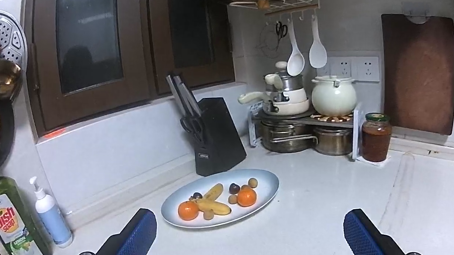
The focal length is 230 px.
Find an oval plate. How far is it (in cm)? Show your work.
Position in the image: (263, 181)
Edges: (161, 214), (279, 184)
Size in the image = sqrt((279 - 161)^2 + (214 - 184)^2) = 122 px
True size: about 30.1 cm
Distance from the camera = focal length * true size / size in the image = 230 * 30.1 / 122 = 56.7 cm
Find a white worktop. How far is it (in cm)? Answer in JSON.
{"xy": [290, 245], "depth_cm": 39.2}
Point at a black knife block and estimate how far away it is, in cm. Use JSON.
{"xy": [217, 137], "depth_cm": 66.6}
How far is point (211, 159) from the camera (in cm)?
66.7
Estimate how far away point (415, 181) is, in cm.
50.9
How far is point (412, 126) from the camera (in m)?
0.631
